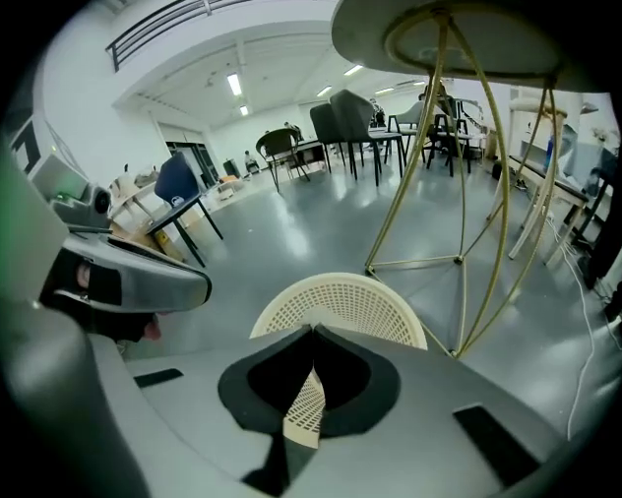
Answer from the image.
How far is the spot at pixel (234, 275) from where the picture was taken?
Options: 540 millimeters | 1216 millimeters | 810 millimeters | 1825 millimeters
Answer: 810 millimeters
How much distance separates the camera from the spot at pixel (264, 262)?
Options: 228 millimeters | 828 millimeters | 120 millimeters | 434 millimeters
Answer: 828 millimeters
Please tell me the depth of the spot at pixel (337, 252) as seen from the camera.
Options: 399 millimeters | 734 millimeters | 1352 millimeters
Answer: 734 millimeters
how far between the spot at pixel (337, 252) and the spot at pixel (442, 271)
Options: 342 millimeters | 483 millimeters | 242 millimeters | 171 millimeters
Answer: 483 millimeters
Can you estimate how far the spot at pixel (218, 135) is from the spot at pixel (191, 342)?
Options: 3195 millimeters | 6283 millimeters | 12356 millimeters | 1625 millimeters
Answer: 6283 millimeters
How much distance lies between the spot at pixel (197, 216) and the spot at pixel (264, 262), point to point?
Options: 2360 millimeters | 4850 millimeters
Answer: 2360 millimeters
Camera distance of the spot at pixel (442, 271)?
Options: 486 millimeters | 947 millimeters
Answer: 486 millimeters
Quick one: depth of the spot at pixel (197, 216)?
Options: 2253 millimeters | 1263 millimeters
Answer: 2253 millimeters
